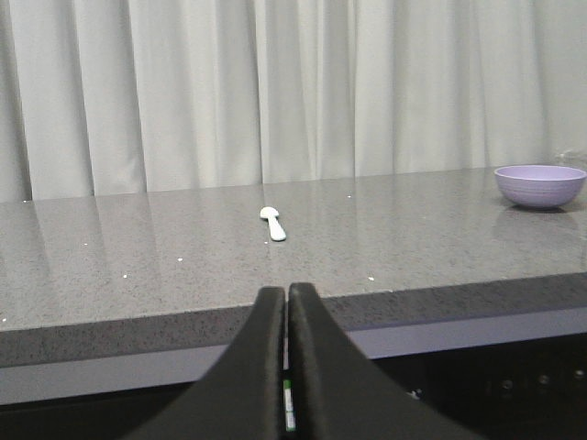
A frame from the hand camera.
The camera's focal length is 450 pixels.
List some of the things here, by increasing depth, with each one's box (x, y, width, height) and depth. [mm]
- purple bowl: [494, 165, 93, 44]; 711 mm
- white spoon: [260, 206, 26, 35]; 777 mm
- white curtain: [0, 0, 587, 201]; 1015 mm

